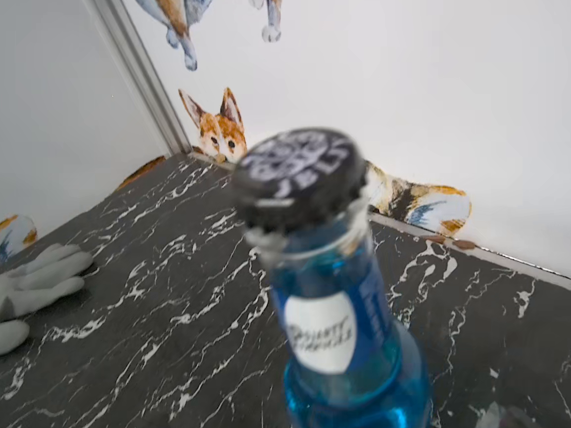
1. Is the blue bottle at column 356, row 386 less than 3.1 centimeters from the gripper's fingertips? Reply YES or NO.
YES
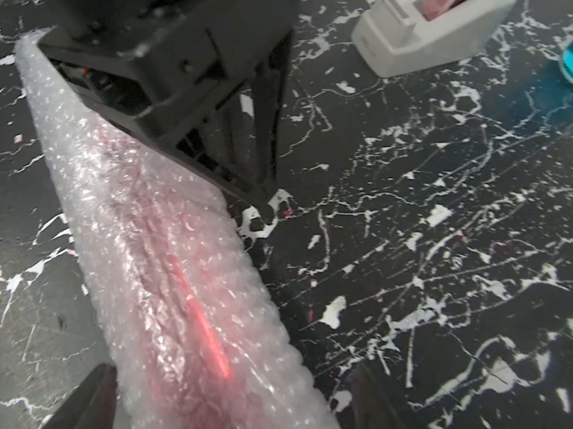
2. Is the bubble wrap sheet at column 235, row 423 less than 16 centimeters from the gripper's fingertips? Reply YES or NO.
YES
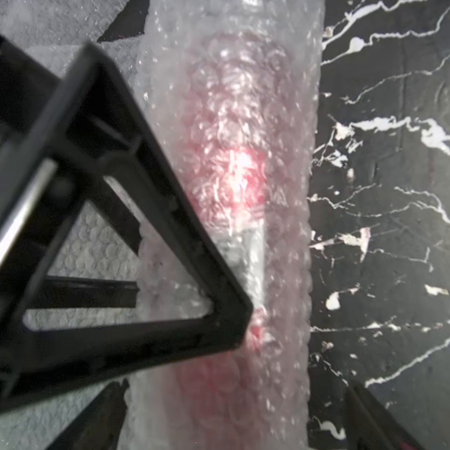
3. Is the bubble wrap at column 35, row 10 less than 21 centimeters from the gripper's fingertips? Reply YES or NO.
NO
